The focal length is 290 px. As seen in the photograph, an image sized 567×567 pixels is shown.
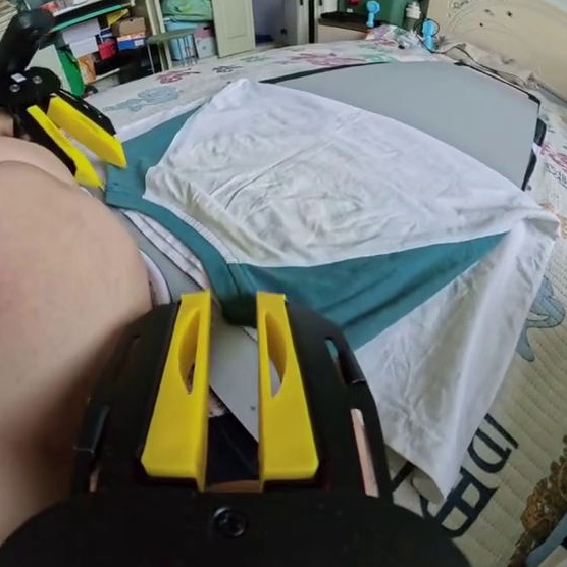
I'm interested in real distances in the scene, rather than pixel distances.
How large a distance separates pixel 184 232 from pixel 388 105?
616 millimetres

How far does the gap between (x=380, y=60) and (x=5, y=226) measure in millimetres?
1573

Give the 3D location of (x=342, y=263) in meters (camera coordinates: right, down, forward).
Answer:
(0.063, -0.022, 0.308)

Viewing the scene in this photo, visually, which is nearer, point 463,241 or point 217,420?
point 217,420

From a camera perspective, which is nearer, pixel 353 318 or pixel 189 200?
pixel 353 318

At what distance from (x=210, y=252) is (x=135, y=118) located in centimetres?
60.3

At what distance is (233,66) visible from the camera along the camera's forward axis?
3.182ft

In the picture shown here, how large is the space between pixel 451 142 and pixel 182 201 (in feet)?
1.82

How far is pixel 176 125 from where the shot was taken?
533 mm

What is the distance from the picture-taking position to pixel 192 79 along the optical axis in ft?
2.87

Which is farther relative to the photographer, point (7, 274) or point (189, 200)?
point (189, 200)

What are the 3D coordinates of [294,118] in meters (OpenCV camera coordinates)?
(0.031, -0.322, 0.519)

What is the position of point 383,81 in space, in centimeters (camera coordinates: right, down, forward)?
(35.3, -65.4, 79.6)

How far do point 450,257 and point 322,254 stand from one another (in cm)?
15.5

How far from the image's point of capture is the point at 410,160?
445 mm

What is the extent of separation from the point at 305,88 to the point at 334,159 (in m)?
0.43

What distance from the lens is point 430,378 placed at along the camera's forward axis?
235 millimetres

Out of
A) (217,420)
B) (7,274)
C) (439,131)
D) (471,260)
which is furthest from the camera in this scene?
(439,131)

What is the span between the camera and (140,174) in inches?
16.43

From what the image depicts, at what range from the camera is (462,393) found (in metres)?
0.22

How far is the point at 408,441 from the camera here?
204 millimetres

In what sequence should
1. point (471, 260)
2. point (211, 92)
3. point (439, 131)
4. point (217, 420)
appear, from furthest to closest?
point (211, 92)
point (439, 131)
point (471, 260)
point (217, 420)

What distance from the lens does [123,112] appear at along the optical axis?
0.68 metres
